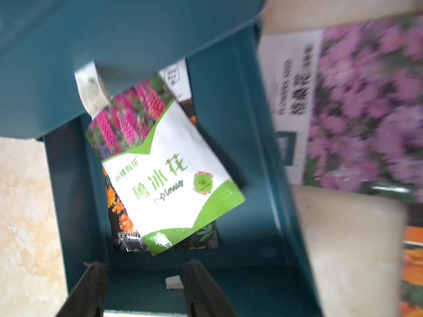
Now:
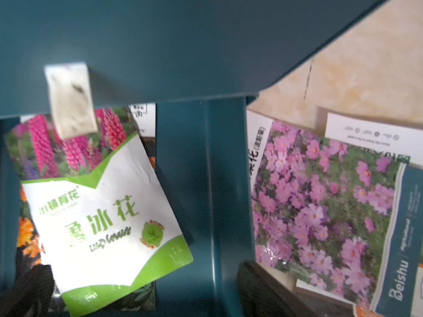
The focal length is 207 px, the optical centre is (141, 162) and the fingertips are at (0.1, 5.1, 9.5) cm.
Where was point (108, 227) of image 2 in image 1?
[164, 183]
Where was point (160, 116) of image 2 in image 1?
[193, 76]
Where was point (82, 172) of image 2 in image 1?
[137, 144]
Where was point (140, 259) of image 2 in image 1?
[196, 205]
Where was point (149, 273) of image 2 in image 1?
[206, 216]
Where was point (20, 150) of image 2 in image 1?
[95, 139]
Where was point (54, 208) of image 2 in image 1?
[124, 175]
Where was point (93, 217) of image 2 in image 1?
[152, 177]
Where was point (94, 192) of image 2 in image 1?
[149, 157]
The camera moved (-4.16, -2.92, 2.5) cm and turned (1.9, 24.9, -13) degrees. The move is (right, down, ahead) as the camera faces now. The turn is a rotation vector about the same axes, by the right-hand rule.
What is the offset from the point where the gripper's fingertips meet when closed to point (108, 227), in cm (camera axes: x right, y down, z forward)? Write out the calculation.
Match in image 1: (164, 183)
Lens distortion: small
Corrected for the turn = (164, 183) rotated by (-1.9, -24.9, 13) degrees = (66, 186)
Shift in x = 66 - 108 = -42 px
Pixels from centre = 66 - 141 = -75 px
Depth = (focal length * move right - pixels from centre * move ahead) / shift = (207 * (-4.16) - (-75) * 2.5) / (-42) = (-861.12 - (-187.5)) / (-42) = -673.62 / (-42) = 16.0 cm
Right of the camera ~ -2.5 cm
Down from the camera ~ 4.7 cm
From the fingertips = (right, down, depth) - fingertips = (-2.5, 4.7, 16.0) - (0.1, 5.1, 9.5) = (-2.6, -0.4, 6.5) cm
Between the fingers? no
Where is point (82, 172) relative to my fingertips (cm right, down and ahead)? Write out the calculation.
Match in image 1: (137, 144)
Lens distortion: small
Corrected for the turn = (137, 144) rotated by (-1.9, -24.9, 13) degrees = (45, 138)
Shift in x = 45 - 82 = -37 px
Pixels from centre = 45 - 141 = -96 px
Depth = (focal length * move right - pixels from centre * move ahead) / shift = (207 * (-4.16) - (-96) * 2.5) / (-37) = (-861.12 - (-240)) / (-37) = -621.12 / (-37) = 16.8 cm
Right of the camera = (x - centre x) * depth / focal length = (82 - 141) * 16.8 / 207 = -4.8 cm
Down from the camera = (y - centre y) * depth / focal length = (172 - 162) * 16.8 / 207 = 0.8 cm
From the fingertips = (right, down, depth) - fingertips = (-4.8, 0.8, 16.8) - (0.1, 5.1, 9.5) = (-4.9, -4.3, 7.3) cm
Between the fingers? no
